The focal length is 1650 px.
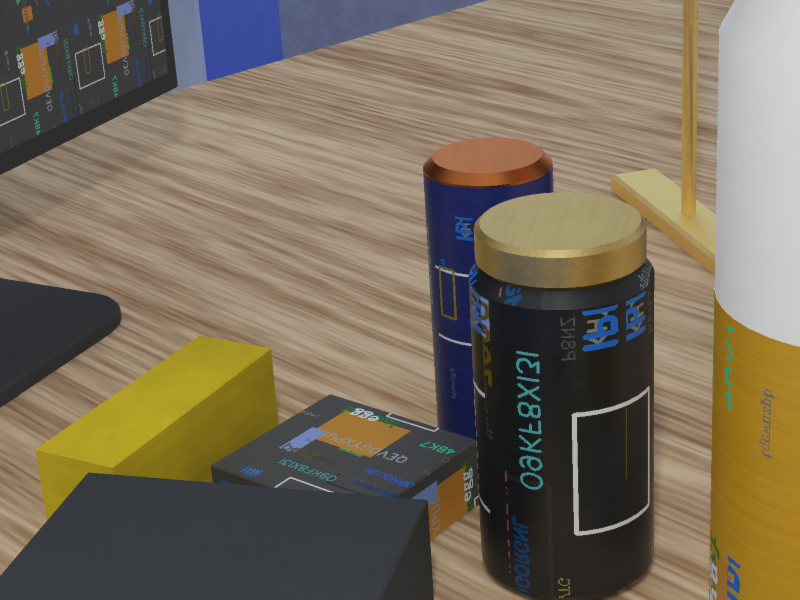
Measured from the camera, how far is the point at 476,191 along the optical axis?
652 millimetres

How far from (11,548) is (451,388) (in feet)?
0.631

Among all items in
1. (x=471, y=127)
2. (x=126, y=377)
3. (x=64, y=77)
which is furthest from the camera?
(x=471, y=127)

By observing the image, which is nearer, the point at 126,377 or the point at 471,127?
the point at 126,377

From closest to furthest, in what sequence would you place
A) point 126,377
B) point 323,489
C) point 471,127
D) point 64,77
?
point 323,489
point 126,377
point 64,77
point 471,127

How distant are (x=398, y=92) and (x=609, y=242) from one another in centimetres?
69.4

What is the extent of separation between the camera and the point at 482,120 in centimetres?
115.9

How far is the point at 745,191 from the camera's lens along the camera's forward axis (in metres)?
0.444

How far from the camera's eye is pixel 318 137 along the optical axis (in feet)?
3.759

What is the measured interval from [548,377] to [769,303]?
0.133 meters

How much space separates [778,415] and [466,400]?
0.248 meters

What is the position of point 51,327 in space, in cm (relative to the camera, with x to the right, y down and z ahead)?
(-17.9, 1.4, 84.8)

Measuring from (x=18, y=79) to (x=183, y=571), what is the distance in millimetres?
416

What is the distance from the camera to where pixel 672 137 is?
1099 millimetres

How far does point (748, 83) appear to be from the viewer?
0.432m

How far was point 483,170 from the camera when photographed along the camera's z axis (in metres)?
0.656

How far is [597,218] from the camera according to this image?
0.579m

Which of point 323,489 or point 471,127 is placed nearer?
point 323,489

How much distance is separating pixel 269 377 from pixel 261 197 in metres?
0.334

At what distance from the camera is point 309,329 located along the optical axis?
0.850 meters

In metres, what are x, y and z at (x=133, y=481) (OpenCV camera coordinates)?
(-0.099, 0.068, 0.613)

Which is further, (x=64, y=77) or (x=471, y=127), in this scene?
(x=471, y=127)

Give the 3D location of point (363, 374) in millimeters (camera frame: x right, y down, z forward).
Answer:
(-18, 36, 798)
